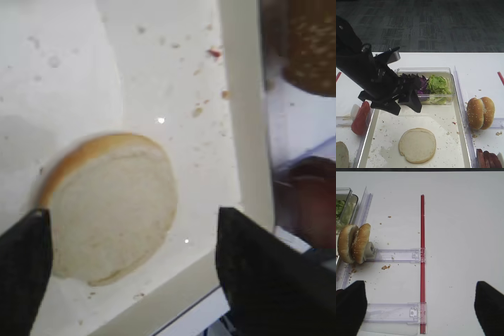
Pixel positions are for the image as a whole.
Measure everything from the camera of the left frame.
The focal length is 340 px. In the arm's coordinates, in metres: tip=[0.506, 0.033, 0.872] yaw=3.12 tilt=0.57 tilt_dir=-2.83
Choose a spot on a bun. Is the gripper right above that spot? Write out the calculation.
Bun: at (112, 206)
Spot straight below the gripper: (51, 177)
Error right in the picture ~ 0.039 m
Error up in the picture ~ -0.025 m
Picture right, in the arm's axes = (cos(yaw), sin(yaw)) = (cos(3.12), sin(3.12)) = (-1.000, 0.022)
Picture up, in the arm's axes = (-sin(yaw), cos(yaw)) = (-0.022, -1.000)
Move = error right * picture right + error up * picture up = 0.039 * (-1.000, 0.022) + (-0.025) * (-0.022, -1.000) = (-0.038, 0.026) m
Target = tip + move = (0.506, 0.033) + (-0.038, 0.026) = (0.468, 0.059) m
Length of the move = sqrt((-0.038)**2 + 0.026**2) = 0.046 m
Lined up (within 0.02 m)? 0.046 >= 0.02, so no
